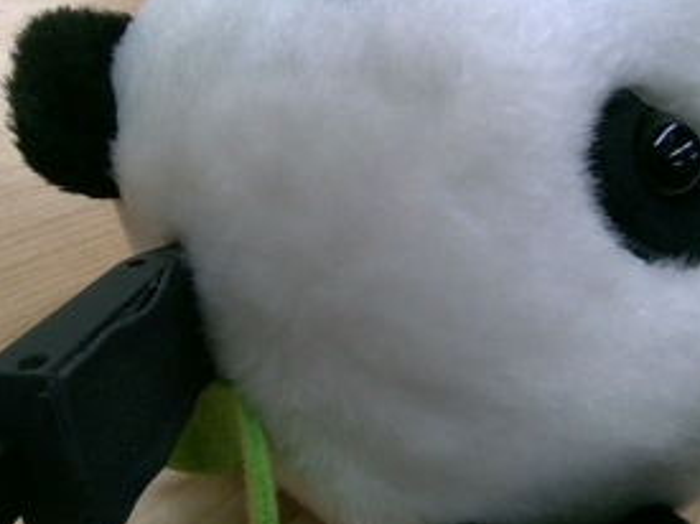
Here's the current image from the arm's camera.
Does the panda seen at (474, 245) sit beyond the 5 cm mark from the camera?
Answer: yes
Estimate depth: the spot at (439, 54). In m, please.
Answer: 0.070 m
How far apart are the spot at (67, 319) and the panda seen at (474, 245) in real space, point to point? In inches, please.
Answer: 2.0 in
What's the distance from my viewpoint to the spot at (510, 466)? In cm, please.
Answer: 7.5 cm
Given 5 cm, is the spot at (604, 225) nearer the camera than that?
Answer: no
